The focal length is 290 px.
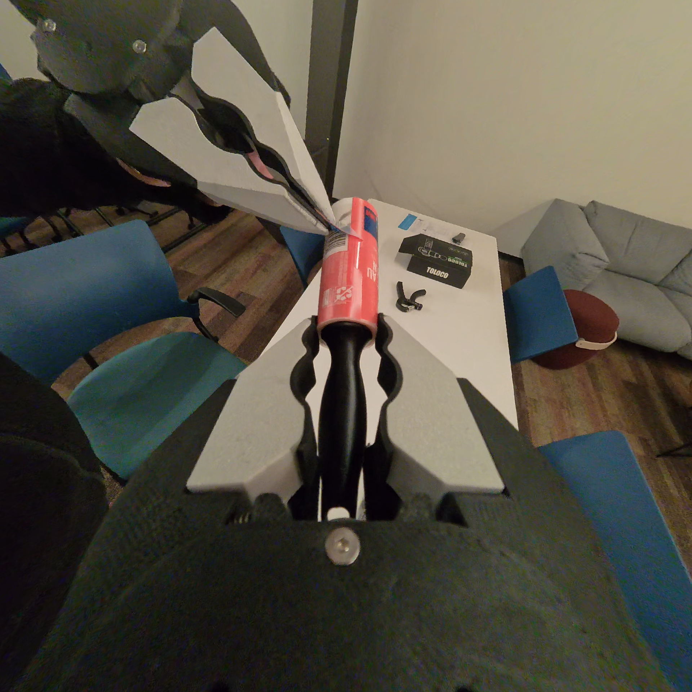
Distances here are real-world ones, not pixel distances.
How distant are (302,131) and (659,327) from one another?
334.0cm

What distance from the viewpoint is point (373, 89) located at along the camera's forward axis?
238.3 cm

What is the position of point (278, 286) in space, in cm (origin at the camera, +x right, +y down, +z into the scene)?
(-49.6, -43.8, 213.0)

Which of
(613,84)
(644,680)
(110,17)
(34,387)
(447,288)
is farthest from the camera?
(613,84)

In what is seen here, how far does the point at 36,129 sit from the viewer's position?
0.715ft

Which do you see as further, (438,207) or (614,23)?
(438,207)

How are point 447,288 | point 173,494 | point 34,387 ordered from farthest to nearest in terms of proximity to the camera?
point 447,288 > point 34,387 > point 173,494

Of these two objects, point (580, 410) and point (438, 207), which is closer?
point (580, 410)

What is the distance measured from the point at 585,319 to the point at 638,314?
595mm

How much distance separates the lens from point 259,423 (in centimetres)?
7.7

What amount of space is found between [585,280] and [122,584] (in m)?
2.628

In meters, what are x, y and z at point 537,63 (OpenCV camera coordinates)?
(1.329, -1.956, 2.011)

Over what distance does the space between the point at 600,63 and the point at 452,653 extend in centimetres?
316.7

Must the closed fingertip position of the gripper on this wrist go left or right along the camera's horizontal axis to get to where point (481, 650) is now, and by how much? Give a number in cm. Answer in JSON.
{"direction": "right", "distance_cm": 1.8}

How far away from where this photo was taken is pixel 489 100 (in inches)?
86.85

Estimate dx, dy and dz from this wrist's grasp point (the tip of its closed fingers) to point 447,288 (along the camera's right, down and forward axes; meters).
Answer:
(0.425, -0.227, 1.060)

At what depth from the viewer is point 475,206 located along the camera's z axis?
2.748m

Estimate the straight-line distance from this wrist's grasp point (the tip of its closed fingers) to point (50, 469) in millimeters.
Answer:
257

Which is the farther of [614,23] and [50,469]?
[614,23]

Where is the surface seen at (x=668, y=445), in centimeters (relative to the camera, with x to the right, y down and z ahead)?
(198.4, 61.3, 178.6)

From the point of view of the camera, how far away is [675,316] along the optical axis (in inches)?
81.29

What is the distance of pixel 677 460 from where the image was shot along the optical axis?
1725 millimetres

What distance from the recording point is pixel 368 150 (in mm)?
2701

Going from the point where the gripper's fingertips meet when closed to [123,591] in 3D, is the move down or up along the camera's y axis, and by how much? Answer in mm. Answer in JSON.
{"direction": "down", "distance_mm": 55}

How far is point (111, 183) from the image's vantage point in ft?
0.817

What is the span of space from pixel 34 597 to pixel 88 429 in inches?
32.81

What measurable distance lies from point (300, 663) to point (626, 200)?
3451mm
